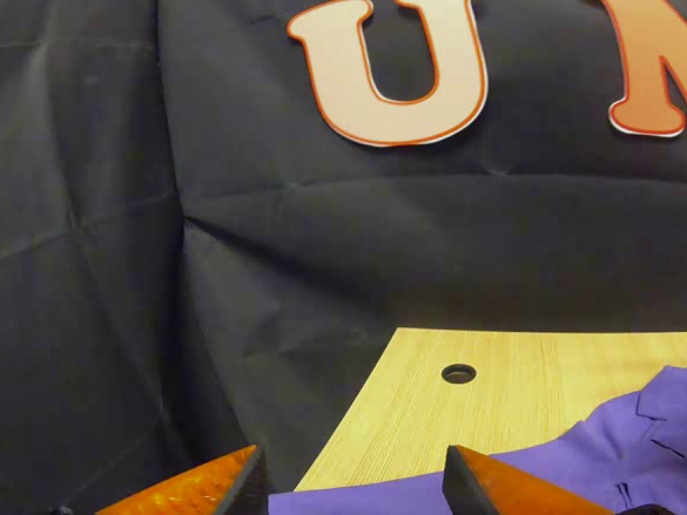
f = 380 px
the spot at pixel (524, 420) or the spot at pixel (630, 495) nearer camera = The spot at pixel (630, 495).
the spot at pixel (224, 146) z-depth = 27.6 inches.
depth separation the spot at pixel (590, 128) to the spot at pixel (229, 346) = 14.3 inches.
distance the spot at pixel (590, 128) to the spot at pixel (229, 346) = 33.8 inches.
